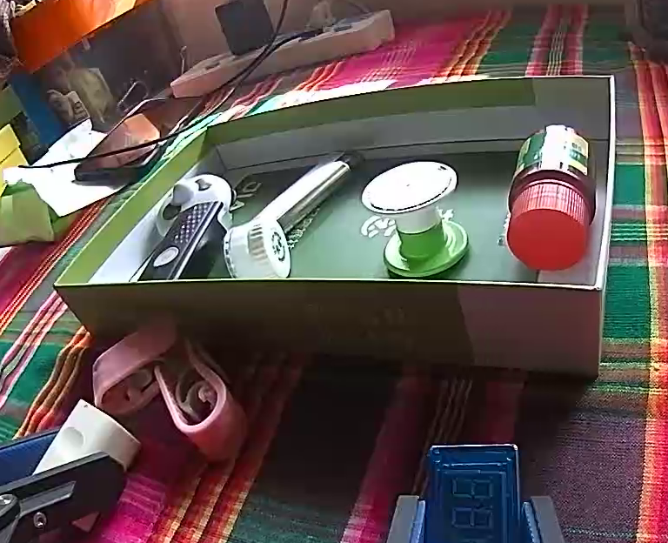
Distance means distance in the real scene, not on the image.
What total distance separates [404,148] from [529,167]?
11.0cm

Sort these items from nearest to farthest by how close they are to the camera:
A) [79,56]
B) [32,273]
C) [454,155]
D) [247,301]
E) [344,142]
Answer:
[247,301] → [454,155] → [344,142] → [32,273] → [79,56]

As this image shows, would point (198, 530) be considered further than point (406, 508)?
Yes

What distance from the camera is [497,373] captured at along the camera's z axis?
15.4 centimetres

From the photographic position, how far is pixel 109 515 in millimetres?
169

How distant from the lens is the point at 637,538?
0.101m

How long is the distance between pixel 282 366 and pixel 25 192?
0.333 metres

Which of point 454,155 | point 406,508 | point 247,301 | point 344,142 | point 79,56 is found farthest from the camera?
point 79,56

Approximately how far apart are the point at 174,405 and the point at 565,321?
5.01 inches

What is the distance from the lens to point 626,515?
4.18 inches

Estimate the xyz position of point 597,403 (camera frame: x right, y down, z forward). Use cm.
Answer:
(7.3, 3.6, 13.3)

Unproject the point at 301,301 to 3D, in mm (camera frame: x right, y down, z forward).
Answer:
(-10, 9, 170)

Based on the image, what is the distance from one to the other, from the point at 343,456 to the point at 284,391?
0.037m

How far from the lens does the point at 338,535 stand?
0.133 meters

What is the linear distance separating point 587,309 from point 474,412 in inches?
1.80

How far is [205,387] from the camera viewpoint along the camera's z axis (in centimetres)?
17.6

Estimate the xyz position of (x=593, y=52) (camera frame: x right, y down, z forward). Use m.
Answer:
(0.182, -0.176, 0.351)

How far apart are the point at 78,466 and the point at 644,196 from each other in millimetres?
241

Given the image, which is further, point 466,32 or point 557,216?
point 466,32

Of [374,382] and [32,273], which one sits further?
[32,273]

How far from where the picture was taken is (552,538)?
86 mm

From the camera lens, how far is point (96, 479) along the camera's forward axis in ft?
0.528

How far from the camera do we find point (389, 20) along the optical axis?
526mm
